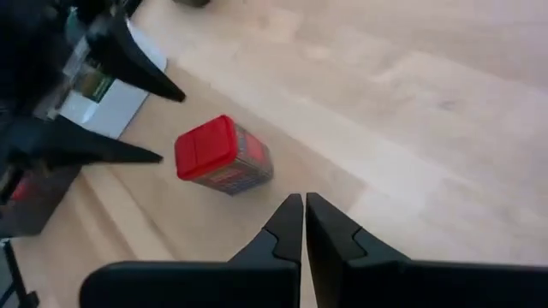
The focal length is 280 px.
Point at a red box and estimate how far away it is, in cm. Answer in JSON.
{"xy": [223, 161], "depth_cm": 24.1}
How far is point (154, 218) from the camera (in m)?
0.359
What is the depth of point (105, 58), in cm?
22.6
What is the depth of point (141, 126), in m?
0.428
